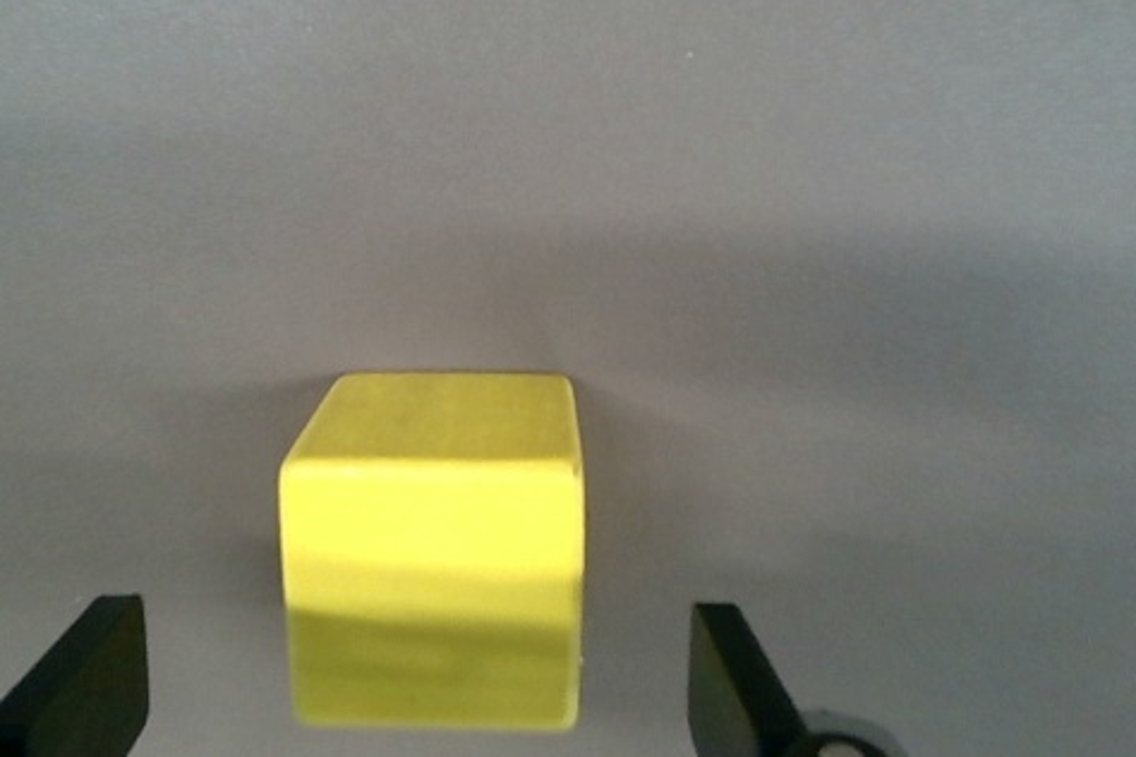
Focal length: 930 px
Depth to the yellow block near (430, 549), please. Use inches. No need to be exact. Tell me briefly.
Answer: From the viewpoint of this photo, the yellow block near (430, 549) is 6 in away.
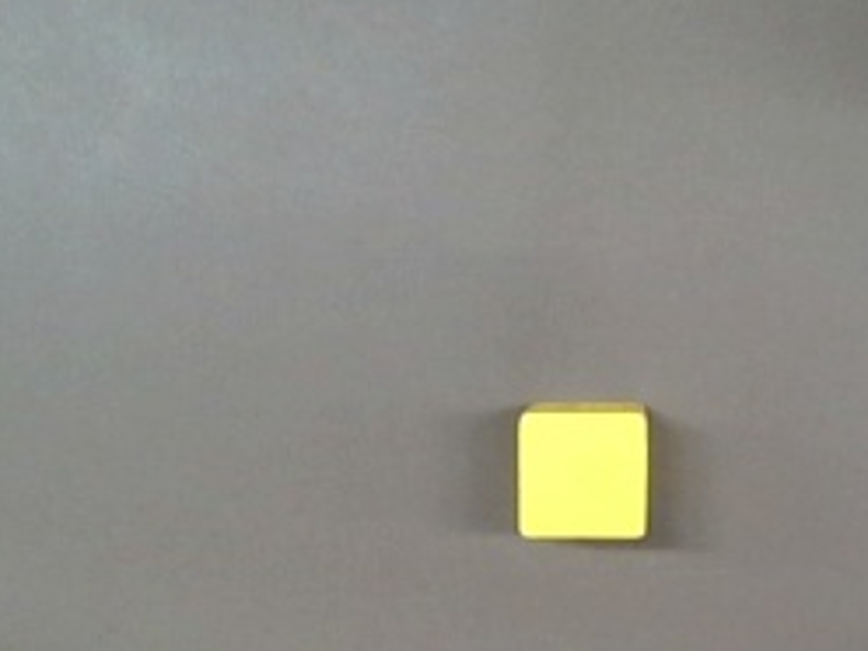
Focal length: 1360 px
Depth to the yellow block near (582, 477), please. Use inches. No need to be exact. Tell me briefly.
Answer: From the viewpoint of this photo, the yellow block near (582, 477) is 21 in away.
